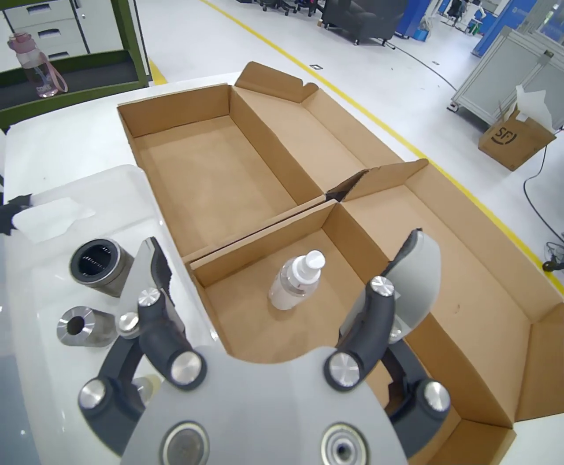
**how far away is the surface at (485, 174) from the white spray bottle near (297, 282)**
A straight line from the white spray bottle near (297, 282) to the surface at (485, 174) would be 2.228 m long.

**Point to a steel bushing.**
(82, 328)

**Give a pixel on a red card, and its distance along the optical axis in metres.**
This photo doesn't show any red card.

